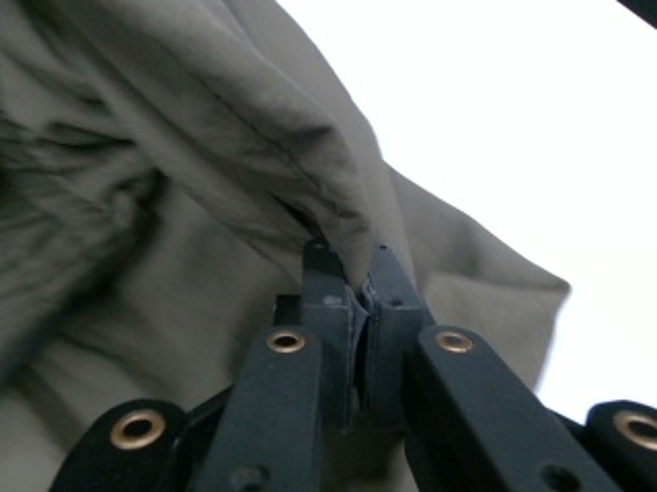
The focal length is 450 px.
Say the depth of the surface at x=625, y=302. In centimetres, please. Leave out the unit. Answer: 21.7
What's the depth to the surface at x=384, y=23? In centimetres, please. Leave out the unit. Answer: 26.2
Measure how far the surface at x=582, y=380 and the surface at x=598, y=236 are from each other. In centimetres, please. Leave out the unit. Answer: 7.7
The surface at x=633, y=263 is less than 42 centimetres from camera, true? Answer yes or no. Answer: yes
